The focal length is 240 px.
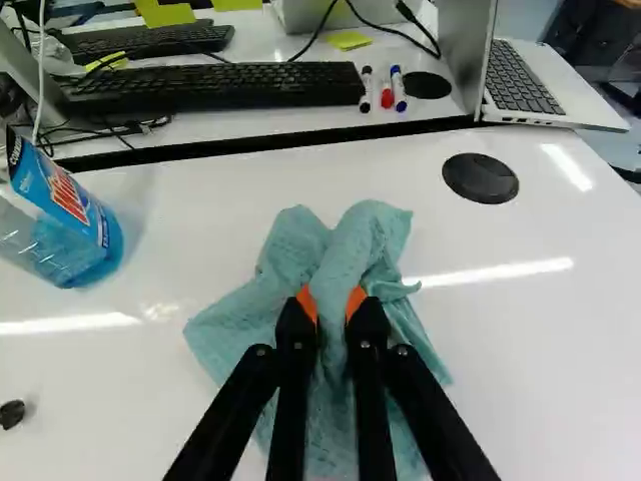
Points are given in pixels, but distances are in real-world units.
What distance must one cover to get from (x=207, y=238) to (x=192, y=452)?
0.658 feet

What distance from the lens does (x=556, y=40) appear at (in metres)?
1.640

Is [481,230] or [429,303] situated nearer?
[429,303]

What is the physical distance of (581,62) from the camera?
1580mm

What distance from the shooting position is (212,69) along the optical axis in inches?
14.64

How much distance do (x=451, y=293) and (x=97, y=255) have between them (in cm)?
31.7

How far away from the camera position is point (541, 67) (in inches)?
16.29

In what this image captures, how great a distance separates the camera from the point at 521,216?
0.262m

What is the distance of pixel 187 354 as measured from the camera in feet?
0.621

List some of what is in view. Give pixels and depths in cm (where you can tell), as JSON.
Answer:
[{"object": "keyboard", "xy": [215, 86], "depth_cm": 33.9}, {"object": "laptop", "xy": [531, 80], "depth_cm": 38.8}, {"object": "green towel", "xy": [366, 241]}]

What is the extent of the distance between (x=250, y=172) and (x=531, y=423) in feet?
1.155

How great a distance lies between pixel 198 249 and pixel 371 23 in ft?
2.016

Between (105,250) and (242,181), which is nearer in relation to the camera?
(105,250)

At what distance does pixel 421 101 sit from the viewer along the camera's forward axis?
372 mm

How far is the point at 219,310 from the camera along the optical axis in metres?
0.170

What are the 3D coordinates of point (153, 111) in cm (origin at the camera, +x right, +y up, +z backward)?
(-25.4, 19.9, -34.1)

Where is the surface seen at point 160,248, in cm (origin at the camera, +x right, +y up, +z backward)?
(-17.1, 0.2, -24.1)
